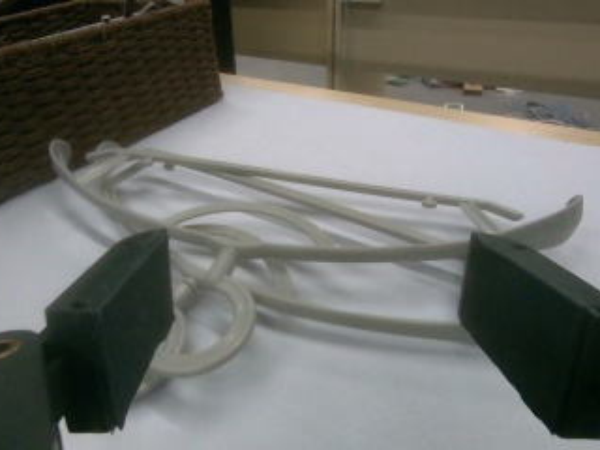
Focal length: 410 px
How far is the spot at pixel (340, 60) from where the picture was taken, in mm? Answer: 1732
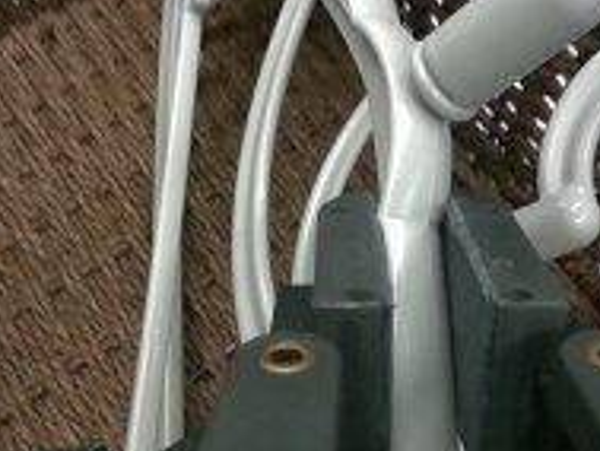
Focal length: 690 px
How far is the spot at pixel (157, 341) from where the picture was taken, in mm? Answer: 215
